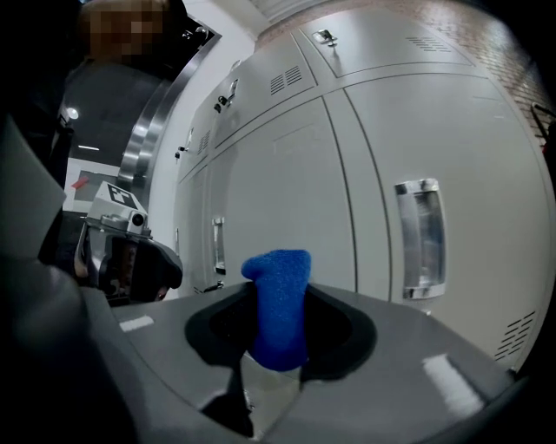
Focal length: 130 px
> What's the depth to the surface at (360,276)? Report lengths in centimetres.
10.7cm
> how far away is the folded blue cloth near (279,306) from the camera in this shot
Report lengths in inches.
2.8in
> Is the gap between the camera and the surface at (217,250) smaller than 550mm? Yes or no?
Yes
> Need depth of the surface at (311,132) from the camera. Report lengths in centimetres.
14.4cm
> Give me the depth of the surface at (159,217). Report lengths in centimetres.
41.7cm
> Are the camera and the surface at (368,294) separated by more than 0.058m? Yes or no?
Yes
